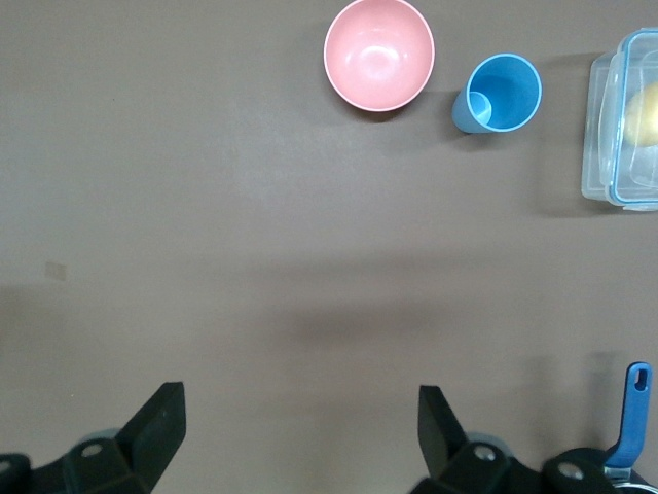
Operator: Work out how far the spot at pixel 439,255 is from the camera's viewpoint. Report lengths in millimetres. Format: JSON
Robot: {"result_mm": 573}
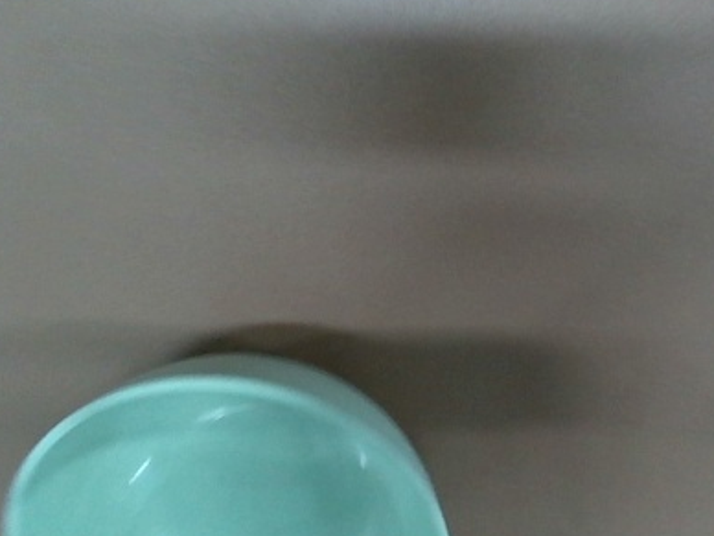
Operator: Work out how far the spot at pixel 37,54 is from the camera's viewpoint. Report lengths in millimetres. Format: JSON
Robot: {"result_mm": 233}
